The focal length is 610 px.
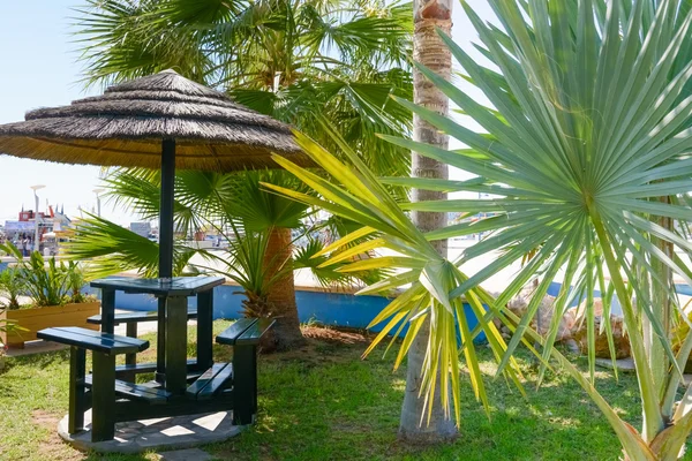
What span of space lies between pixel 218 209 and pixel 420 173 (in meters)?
3.47

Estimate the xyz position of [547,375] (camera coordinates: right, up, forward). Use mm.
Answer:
(2014, -1449, 6062)

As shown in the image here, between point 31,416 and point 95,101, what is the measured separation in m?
2.52

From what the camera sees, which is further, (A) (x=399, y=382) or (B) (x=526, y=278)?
(A) (x=399, y=382)

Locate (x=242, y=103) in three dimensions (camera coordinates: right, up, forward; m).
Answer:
(-1.18, 1.45, 6.91)

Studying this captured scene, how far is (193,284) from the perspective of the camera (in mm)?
4379

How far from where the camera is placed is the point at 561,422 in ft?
15.1

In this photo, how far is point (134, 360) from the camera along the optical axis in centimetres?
538

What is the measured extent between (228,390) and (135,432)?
70cm

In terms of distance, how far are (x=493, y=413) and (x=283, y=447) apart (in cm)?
174

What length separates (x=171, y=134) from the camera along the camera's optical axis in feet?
13.4

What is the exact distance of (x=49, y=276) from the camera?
788 centimetres

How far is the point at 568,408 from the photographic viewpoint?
4.99 m

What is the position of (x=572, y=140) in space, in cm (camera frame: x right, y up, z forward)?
(69, 27, 184)

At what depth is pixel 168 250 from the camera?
471 cm

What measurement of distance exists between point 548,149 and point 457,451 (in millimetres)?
2660

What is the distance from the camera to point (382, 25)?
7000 millimetres

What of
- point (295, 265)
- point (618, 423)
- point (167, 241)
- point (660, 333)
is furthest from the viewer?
point (295, 265)

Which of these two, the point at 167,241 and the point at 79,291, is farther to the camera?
the point at 79,291

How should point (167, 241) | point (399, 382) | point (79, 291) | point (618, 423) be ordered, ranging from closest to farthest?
point (618, 423), point (167, 241), point (399, 382), point (79, 291)

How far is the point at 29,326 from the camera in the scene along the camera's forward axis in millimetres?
7527

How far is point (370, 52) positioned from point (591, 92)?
568 cm
